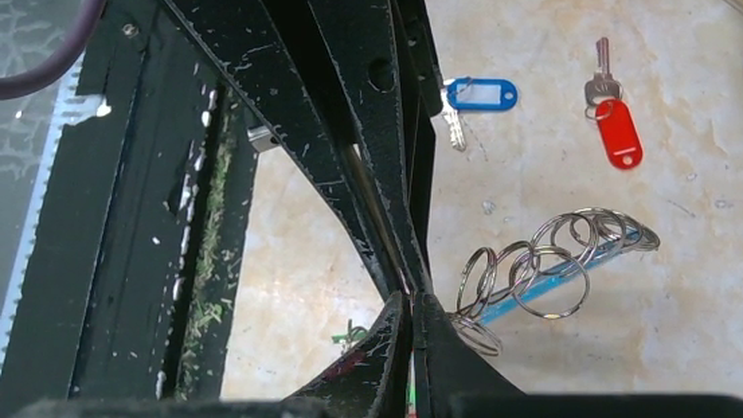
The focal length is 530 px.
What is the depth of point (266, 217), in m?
0.363
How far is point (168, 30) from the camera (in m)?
0.402
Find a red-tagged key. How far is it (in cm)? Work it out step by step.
Position in the image: (613, 116)
Edge pixels: (607, 100), (630, 169)
Apparent span = √((630 - 607)² + (169 - 100)²) = 73 px
Real span ≈ 4.9 cm
Distance from the camera = focal length × real span / apparent span = 530 × 4.9 / 73 = 35.6 cm
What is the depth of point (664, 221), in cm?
32.9
